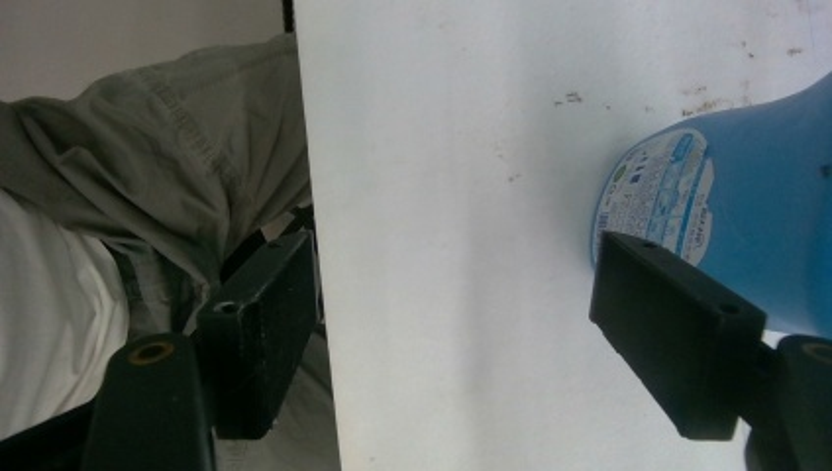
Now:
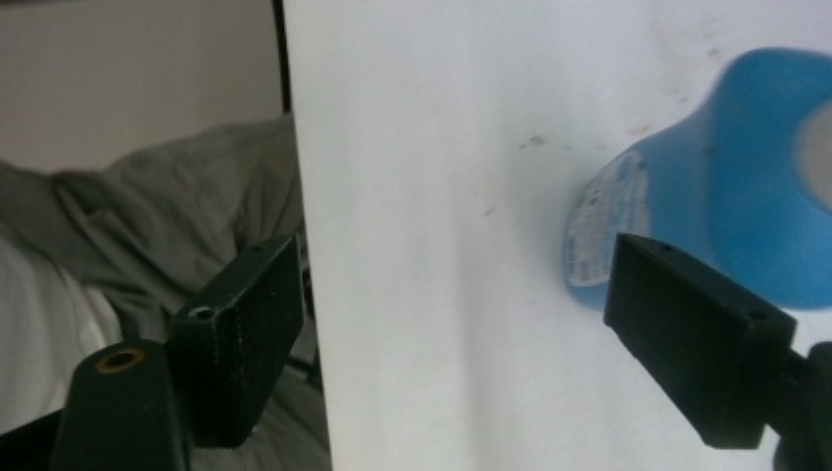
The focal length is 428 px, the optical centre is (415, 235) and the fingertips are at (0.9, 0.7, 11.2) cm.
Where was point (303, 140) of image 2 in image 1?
[308, 83]
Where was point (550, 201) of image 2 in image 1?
[582, 168]
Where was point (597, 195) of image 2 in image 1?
[641, 172]
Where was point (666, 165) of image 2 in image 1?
[742, 163]
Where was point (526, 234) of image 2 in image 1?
[553, 205]
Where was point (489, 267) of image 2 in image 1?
[509, 239]
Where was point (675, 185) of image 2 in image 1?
[754, 193]
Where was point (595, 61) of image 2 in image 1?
[653, 2]
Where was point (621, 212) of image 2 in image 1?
[672, 204]
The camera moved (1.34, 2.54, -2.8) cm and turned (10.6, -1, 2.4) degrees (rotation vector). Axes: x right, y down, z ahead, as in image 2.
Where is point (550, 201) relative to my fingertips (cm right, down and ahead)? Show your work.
Match in image 1: (582, 168)
Lens distortion: small
With the camera's turn undone = (582, 168) rotated by (-10.6, 1, -2.4) degrees = (587, 240)
Shift in y = 240 − 201 = 39 px
Pixels from centre = 240 − 235 = 5 px
Depth = (focal length × move down − pixels from centre × move ahead) ÷ shift = (428 × 2.54 − 5 × (-2.8)) ÷ 39 = (1087.12 − (-14)) ÷ 39 = 1101.12 ÷ 39 = 28.2 cm
Right of the camera = (x − centre x) × depth ÷ focal length = (550 − 415) × 28.2 ÷ 428 = 8.9 cm
Down from the camera = (y − centre y) × depth ÷ focal length = (201 − 235) × 28.2 ÷ 428 = -2.2 cm
Offset = (right, down, depth) − fingertips = (8.9, -2.2, 28.2) − (0.9, 0.7, 11.2) = (8.0, -2.9, 17.0) cm
Would the fingertips close on that exact spot? no
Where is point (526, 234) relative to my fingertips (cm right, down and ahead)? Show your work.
Match in image 1: (553, 205)
Lens distortion: small
With the camera's turn undone = (553, 205) rotated by (-10.6, 1, -2.4) degrees = (562, 278)
Shift in y = 278 − 234 = 44 px
Pixels from centre = 278 − 235 = 43 px
Depth = (focal length × move down − pixels from centre × move ahead) ÷ shift = (428 × 2.54 − 43 × (-2.8)) ÷ 44 = (1087.12 − (-120.4)) ÷ 44 = 1207.52 ÷ 44 = 27.4 cm
Right of the camera = (x − centre x) × depth ÷ focal length = (526 − 415) × 27.4 ÷ 428 = 7.1 cm
Down from the camera = (y − centre y) × depth ÷ focal length = (234 − 235) × 27.4 ÷ 428 = -0.1 cm
Offset = (right, down, depth) − fingertips = (7.1, -0.1, 27.4) − (0.9, 0.7, 11.2) = (6.2, -0.8, 16.2) cm
Would the fingertips close on that exact spot? no
